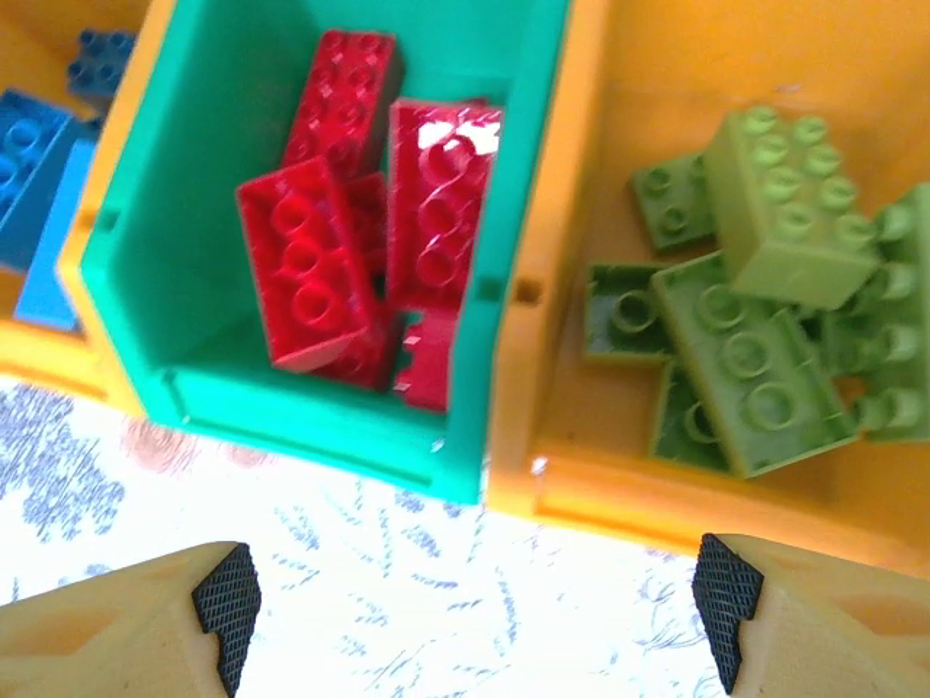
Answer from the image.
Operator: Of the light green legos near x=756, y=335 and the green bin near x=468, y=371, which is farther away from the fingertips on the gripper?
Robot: light green legos
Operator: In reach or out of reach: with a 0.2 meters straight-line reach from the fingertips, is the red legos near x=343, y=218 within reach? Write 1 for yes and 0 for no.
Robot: 1
